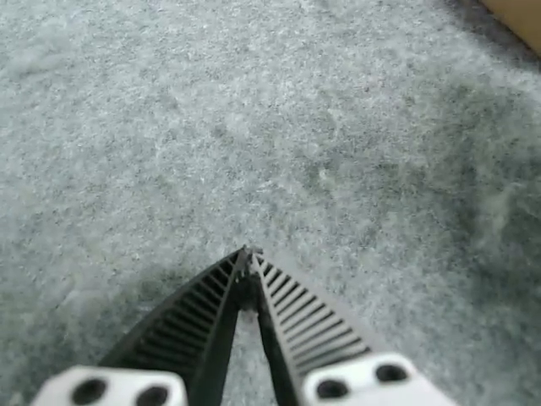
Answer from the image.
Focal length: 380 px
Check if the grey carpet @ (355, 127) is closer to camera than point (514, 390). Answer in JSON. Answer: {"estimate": false}
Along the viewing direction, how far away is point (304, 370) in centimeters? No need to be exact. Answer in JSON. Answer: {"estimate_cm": 8}
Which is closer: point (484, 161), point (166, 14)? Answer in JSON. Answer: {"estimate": "point (484, 161)"}
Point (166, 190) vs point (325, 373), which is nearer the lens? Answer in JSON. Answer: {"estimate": "point (325, 373)"}
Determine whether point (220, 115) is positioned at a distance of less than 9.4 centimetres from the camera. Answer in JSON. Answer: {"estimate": false}
